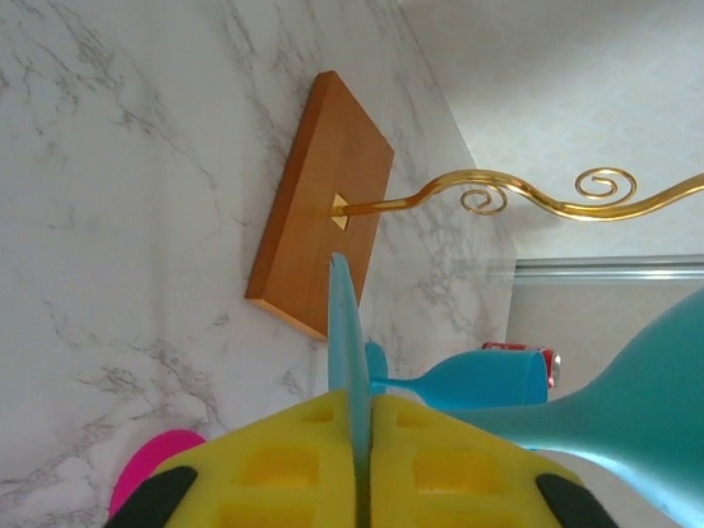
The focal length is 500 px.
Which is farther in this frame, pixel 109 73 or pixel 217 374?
pixel 217 374

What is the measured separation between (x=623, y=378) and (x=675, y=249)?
0.896 m

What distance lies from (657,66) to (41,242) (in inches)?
24.42

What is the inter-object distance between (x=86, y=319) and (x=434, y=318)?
45.1cm

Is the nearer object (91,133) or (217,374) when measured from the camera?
(91,133)

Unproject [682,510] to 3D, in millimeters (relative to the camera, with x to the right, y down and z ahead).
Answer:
(67, 50, 98)

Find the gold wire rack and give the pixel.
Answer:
(467, 179)

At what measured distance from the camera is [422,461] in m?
0.068

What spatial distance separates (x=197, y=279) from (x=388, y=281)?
25.6 centimetres

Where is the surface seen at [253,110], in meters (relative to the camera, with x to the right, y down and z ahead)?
(-0.074, -0.115, 0.374)

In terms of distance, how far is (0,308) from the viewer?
9.19 inches

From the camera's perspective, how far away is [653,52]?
537 mm

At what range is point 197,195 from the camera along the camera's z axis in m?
0.330

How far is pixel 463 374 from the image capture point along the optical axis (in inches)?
16.64

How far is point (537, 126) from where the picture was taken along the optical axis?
68.1 centimetres

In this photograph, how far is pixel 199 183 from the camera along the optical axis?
0.332 metres

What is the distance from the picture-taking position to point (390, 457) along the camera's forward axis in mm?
67

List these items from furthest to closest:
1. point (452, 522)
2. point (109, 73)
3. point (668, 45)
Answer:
point (668, 45)
point (109, 73)
point (452, 522)
